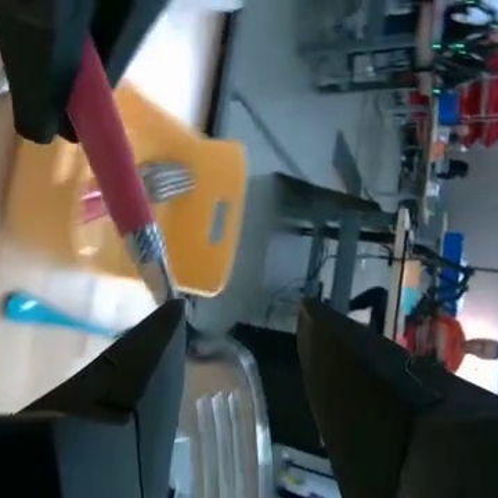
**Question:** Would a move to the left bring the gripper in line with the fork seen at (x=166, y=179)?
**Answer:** Yes.

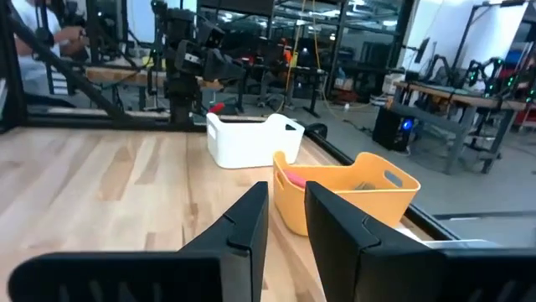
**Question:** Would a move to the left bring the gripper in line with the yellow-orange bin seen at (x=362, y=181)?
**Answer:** No.

